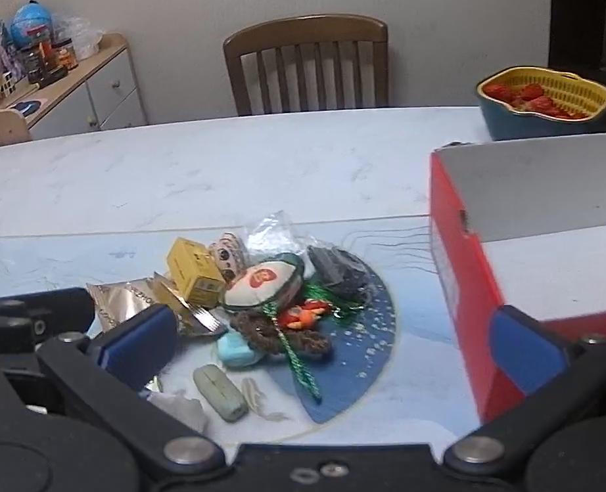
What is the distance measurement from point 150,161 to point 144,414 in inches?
27.06

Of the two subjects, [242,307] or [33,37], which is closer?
[242,307]

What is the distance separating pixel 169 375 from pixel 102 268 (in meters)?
0.187

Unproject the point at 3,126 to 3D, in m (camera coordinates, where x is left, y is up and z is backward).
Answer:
(0.626, 0.229, -0.858)

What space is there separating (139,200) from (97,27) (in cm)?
99.5

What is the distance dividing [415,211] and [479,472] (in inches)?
19.31

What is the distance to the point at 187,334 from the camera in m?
0.418

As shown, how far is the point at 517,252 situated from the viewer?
44.6 centimetres

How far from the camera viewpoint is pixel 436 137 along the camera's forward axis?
65.5cm

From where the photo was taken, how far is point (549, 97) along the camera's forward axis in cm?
59.8

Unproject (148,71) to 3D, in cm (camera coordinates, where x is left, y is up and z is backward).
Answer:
(48.6, 52.8, -140.1)

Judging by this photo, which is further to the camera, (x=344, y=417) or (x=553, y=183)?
(x=553, y=183)

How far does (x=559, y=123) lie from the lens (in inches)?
19.72

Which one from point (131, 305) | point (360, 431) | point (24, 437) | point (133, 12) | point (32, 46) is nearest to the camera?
point (24, 437)

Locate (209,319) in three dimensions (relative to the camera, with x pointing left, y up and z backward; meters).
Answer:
(0.084, -0.067, -0.432)

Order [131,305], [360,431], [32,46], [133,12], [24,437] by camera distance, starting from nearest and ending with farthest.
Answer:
1. [24,437]
2. [360,431]
3. [131,305]
4. [32,46]
5. [133,12]

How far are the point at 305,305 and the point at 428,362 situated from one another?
117 millimetres

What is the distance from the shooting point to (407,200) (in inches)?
21.54

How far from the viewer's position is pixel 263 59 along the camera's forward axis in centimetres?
130.5

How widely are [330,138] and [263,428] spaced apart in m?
0.455

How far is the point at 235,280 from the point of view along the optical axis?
0.420 meters

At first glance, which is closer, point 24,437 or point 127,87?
point 24,437

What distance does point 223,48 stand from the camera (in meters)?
1.237
